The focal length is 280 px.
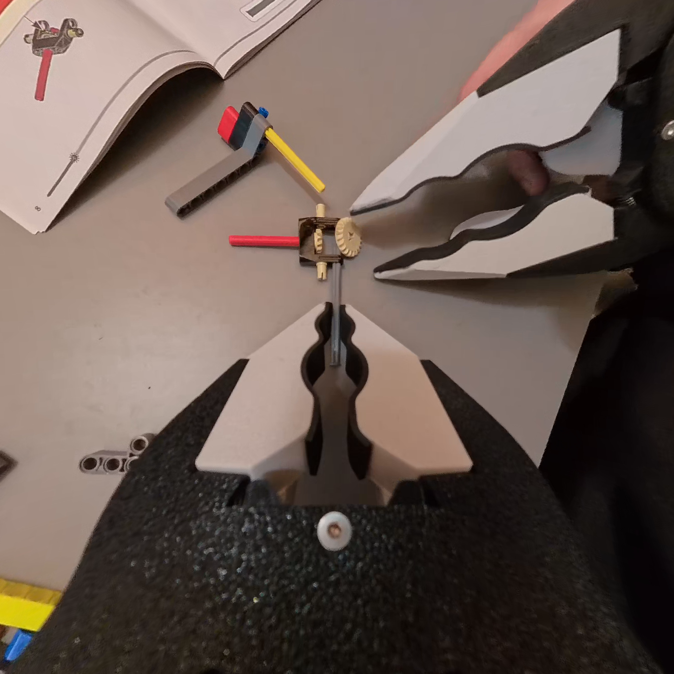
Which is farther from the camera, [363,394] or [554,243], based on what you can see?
[554,243]

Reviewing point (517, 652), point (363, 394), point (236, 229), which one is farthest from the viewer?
point (236, 229)

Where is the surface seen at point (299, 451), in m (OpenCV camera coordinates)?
(-0.009, 0.028, 0.068)

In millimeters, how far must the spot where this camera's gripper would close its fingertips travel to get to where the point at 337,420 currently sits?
58

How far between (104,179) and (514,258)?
0.656 ft

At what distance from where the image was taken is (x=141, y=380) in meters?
0.129

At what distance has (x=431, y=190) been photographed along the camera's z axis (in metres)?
0.182

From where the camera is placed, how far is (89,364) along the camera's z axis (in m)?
0.125

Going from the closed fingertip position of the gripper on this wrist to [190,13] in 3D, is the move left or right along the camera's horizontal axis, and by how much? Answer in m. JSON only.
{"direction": "left", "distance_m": 0.083}

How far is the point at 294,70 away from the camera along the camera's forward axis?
0.568ft

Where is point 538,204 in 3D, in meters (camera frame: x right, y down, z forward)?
(0.087, -0.057, 0.122)

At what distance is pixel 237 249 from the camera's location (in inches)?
5.85

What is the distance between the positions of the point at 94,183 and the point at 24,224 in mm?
35

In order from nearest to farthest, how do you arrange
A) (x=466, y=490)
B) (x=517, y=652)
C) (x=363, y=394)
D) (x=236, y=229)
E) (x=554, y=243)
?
(x=517, y=652)
(x=466, y=490)
(x=363, y=394)
(x=554, y=243)
(x=236, y=229)

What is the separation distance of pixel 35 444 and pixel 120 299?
6.8 cm

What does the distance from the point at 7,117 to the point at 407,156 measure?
17.5 cm

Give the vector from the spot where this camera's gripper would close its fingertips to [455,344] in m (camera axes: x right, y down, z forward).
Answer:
(0.071, 0.019, 0.016)

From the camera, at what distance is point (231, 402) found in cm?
8.0

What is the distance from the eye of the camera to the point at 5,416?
0.116 meters

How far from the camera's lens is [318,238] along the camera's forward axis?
0.150m

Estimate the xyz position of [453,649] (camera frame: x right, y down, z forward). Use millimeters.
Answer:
(16, 42, 38)

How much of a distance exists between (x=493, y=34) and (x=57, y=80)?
286 millimetres

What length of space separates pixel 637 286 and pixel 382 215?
21.4 centimetres

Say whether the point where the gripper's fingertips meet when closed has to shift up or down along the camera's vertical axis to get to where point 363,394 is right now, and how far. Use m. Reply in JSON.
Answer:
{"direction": "down", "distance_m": 0.031}

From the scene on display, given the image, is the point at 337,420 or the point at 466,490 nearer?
the point at 466,490

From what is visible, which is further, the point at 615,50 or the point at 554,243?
the point at 554,243

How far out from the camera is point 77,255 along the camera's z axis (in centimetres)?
13.1
